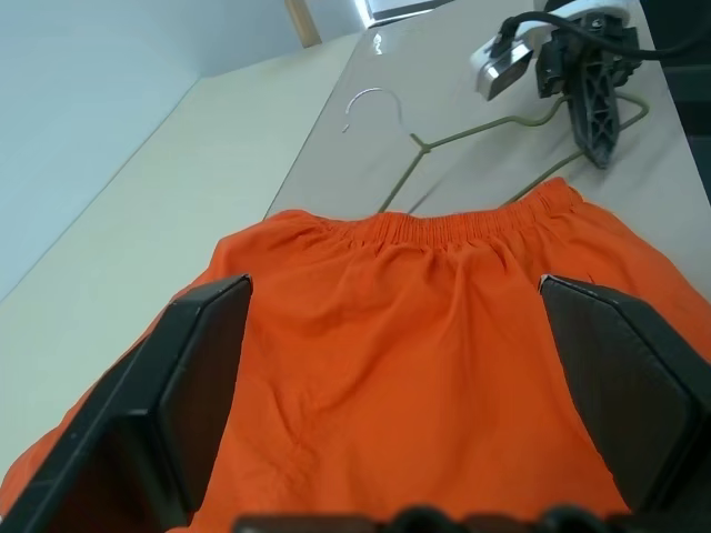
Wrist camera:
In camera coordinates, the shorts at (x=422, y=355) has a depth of 277 millimetres.
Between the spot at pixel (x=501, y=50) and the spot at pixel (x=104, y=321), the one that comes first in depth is the spot at pixel (x=501, y=50).
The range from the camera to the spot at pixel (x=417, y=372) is 271 millimetres.
